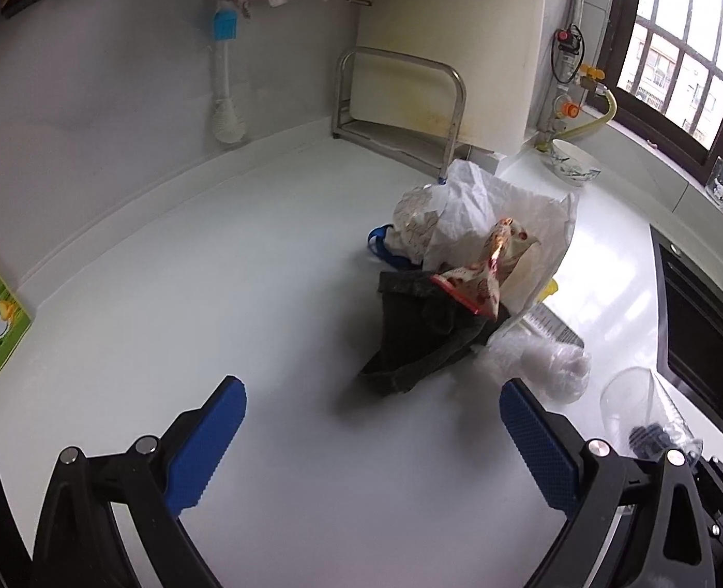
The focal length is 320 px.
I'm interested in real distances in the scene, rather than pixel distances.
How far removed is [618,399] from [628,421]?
0.085 feet

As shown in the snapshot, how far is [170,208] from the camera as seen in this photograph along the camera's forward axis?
34.7cm

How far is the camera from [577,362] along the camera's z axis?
16.2cm

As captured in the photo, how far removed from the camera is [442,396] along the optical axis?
8.80 inches

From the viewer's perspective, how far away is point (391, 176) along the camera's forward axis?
0.424 meters

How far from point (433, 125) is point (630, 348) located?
0.377 m

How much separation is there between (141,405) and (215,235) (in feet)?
0.647

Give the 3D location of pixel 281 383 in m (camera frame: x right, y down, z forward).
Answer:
(-0.059, 0.065, 0.222)

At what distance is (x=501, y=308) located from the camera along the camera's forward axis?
223 millimetres

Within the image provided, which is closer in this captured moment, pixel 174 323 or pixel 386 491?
pixel 386 491

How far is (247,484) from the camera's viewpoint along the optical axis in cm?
17.1

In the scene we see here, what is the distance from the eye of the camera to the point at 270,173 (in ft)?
1.346

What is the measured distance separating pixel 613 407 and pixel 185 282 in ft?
1.402

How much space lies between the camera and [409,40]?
1.068 feet

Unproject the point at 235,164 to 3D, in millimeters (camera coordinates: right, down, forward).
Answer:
(-177, -178, 390)

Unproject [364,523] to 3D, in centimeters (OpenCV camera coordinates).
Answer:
(0.0, 14.4, 16.2)

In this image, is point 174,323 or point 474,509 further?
point 174,323

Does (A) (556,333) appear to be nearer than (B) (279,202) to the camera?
Yes

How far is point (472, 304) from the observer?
176 mm

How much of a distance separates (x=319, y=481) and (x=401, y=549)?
71 millimetres

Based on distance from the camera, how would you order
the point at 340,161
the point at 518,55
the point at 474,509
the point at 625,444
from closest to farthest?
the point at 474,509
the point at 625,444
the point at 518,55
the point at 340,161

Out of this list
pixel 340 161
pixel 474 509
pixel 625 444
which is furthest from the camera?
pixel 340 161

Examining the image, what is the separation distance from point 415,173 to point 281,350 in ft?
1.071
